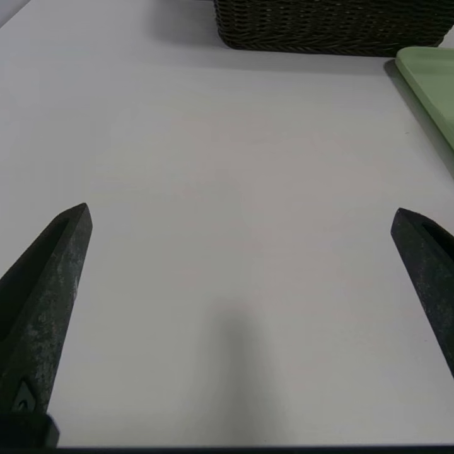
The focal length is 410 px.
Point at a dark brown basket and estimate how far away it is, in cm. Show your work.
Position in the image: (347, 27)
Endpoints: (218, 28), (450, 28)
Size in the image = 450 - 218 = 232 px
True size ≈ 23.5 cm
Distance = focal length · true size / size in the image = 410 · 23.5 / 232 = 41.5 cm
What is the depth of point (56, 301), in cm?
9.3
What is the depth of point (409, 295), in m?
0.211
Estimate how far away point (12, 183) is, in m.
0.263
